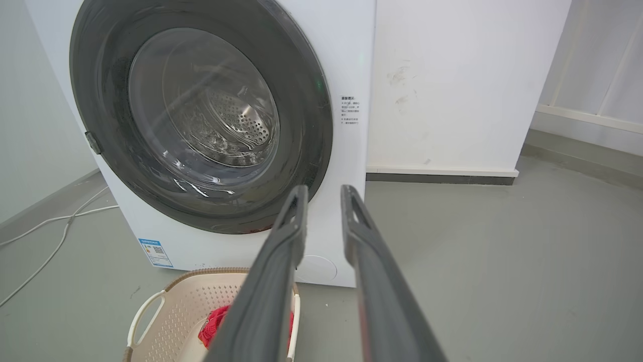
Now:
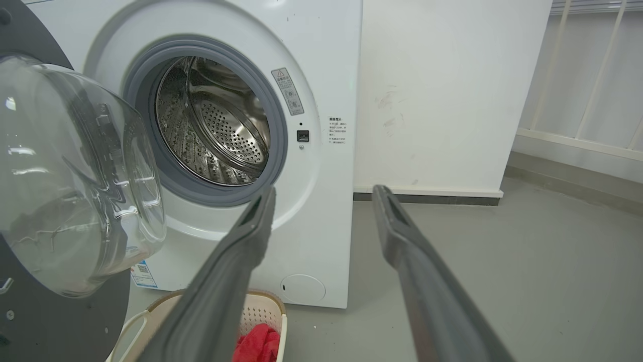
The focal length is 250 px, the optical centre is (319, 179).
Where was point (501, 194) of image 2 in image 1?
[516, 173]
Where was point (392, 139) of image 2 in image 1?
[404, 117]
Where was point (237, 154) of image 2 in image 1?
[245, 135]
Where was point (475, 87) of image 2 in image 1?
[494, 60]
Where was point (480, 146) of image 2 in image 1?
[497, 123]
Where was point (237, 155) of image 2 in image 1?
[245, 136]
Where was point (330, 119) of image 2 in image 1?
[343, 99]
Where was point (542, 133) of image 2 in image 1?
[562, 109]
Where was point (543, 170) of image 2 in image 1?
[561, 149]
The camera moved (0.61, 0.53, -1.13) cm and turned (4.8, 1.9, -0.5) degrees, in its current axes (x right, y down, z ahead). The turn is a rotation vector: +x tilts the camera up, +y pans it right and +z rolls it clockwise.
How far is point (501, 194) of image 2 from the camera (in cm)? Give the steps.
Same point in image 1: (516, 173)
Lens distortion: small
Corrected for the turn = (516, 173) rotated by (-4.8, -1.9, 0.5) degrees = (503, 195)
Shift in x = 503 − 501 = 2 px, too small to triangulate
Estimated depth ≈ 107.7 cm
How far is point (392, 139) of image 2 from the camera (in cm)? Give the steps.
Same point in image 1: (404, 117)
Lens distortion: small
Corrected for the turn = (404, 117) rotated by (-4.8, -1.9, 0.5) degrees = (394, 140)
Shift in x = 394 − 392 = 2 px, too small to triangulate
Estimated depth ≈ 103.2 cm
